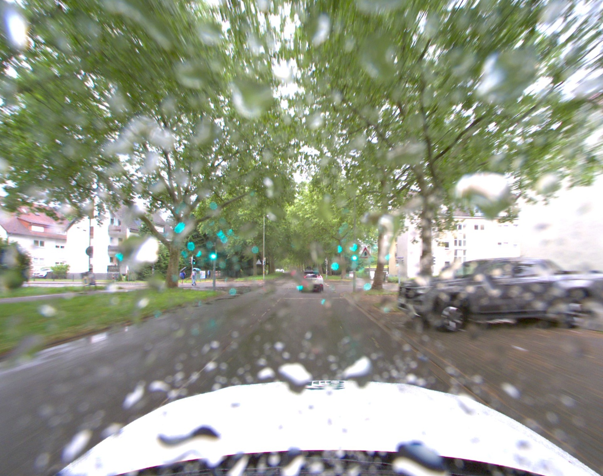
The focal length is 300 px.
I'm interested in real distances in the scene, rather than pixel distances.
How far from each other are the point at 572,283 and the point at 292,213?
34.1 metres

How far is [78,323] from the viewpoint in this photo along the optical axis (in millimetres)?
8087

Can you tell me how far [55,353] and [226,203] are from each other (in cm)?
1790

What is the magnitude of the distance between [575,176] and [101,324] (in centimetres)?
1793

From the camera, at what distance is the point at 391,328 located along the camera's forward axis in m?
7.51

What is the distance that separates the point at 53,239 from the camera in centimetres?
5356

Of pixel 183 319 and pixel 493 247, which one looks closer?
pixel 183 319

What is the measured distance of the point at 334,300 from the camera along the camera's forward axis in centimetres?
1502

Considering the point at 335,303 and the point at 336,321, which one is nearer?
the point at 336,321

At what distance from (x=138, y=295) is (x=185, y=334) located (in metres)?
10.2

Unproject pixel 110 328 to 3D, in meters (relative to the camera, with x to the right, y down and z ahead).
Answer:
(-5.25, 2.48, 8.42)

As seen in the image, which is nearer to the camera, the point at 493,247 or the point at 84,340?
the point at 84,340

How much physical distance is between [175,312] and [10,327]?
15.2 feet

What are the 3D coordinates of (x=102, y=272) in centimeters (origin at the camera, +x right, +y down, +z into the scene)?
(-2808, 495, 4404)

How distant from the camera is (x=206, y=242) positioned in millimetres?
56788

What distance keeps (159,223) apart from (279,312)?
47543 mm

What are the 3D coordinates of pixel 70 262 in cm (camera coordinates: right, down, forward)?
(-3342, 375, 4550)

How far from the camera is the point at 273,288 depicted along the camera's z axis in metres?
25.5

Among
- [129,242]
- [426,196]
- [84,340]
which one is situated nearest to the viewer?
[84,340]

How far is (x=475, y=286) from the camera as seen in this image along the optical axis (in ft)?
23.2

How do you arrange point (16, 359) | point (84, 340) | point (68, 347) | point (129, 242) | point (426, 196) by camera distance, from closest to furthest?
point (16, 359), point (68, 347), point (84, 340), point (426, 196), point (129, 242)

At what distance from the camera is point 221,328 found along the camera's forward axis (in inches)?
314

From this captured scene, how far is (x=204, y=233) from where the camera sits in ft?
174
